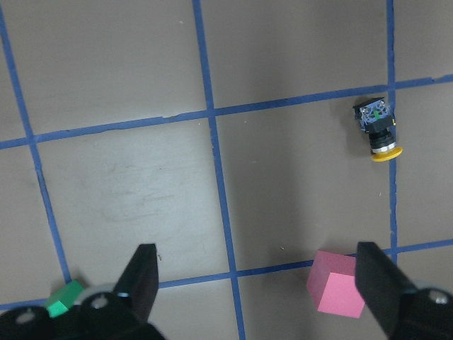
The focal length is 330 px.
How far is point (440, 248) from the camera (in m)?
0.488
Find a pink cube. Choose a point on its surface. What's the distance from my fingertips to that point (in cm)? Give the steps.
Where the fingertips would meet: pixel (256, 249), depth ≈ 15.9 cm
Pink cube: pixel (330, 285), depth ≈ 43.2 cm
Forward = object depth − fingertip depth = 43.2 − 15.9 = 27.3 cm
Right of the fingertips ≈ 11.7 cm
Down from the fingertips ≈ 11.3 cm
Straight-line distance = √(forward² + right² + down²) = √(27.3² + 11.7² + 11.3²) = 31.8 cm
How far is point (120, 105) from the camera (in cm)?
42.4
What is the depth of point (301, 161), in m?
0.450
